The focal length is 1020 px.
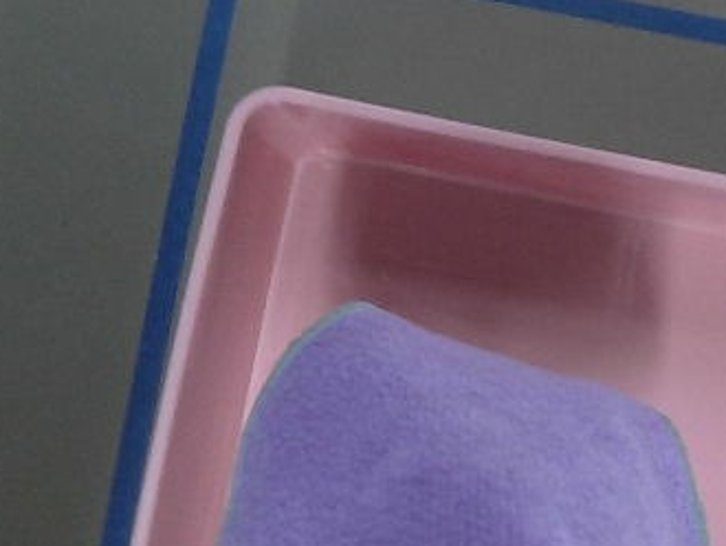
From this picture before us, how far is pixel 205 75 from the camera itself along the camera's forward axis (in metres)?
0.390

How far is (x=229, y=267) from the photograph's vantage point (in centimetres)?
31.5

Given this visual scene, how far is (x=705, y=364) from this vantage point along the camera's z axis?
38.5cm

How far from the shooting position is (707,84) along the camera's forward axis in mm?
383

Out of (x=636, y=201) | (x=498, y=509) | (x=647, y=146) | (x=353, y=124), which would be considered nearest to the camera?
(x=498, y=509)

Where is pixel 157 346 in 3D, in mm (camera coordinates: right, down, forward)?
(-77, 27, 396)

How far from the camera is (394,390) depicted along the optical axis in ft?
0.746

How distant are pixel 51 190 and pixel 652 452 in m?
0.260

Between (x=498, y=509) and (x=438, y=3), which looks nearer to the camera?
(x=498, y=509)

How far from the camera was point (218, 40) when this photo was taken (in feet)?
1.276

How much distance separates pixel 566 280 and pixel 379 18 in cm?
12.4

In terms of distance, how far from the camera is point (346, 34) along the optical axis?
387 mm

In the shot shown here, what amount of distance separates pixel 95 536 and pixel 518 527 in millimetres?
246

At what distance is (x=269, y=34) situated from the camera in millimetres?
388

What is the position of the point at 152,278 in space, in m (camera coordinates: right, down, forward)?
(-0.079, 0.002, 0.395)

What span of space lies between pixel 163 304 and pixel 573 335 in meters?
0.156

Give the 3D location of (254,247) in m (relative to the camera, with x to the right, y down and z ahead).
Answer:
(-0.037, -0.009, 0.350)

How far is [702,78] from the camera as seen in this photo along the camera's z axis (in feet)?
1.255

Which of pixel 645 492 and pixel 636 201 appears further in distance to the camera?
pixel 636 201

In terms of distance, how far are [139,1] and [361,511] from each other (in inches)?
9.64

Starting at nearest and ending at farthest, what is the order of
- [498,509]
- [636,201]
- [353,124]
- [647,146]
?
1. [498,509]
2. [353,124]
3. [636,201]
4. [647,146]

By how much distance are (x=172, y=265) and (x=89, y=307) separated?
1.37 inches

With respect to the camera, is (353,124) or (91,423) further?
(91,423)
